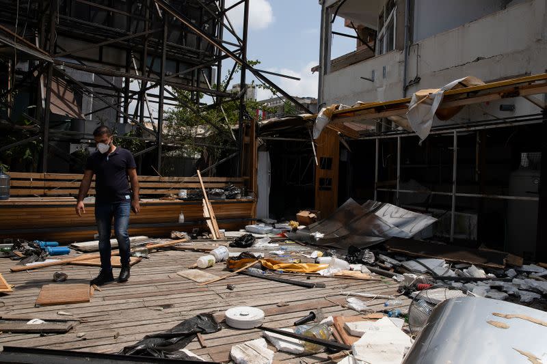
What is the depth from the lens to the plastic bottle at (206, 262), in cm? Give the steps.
Opposite edges: (196, 264), (215, 259)
Actual span across the view ≈ 32.1 cm
Apparent span = √((215 - 196)² + (264 - 259)²) = 20 px
Focal length ≈ 390 px
Depth = focal length × actual span / apparent span = 390 × 32.1 / 20 = 626.0 cm
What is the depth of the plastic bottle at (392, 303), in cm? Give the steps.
Opposite edges: (383, 304), (402, 302)
Actual span across the view ≈ 22.8 cm
Apparent span = √((402 - 383)² + (304 - 302)²) = 19 px
Depth = focal length × actual span / apparent span = 390 × 22.8 / 19 = 468.0 cm
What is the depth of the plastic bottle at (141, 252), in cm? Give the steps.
Opposite edges: (131, 250), (148, 252)
Actual span across the view ≈ 32.2 cm
Apparent span = √((148 - 131)² + (252 - 250)²) = 17 px
Depth = focal length × actual span / apparent span = 390 × 32.2 / 17 = 738.7 cm
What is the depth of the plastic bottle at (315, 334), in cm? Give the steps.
Opposite edges: (300, 333), (330, 333)
Actual span across the view ≈ 27.4 cm
Apparent span = 330 - 300 = 30 px
Depth = focal length × actual span / apparent span = 390 × 27.4 / 30 = 356.2 cm
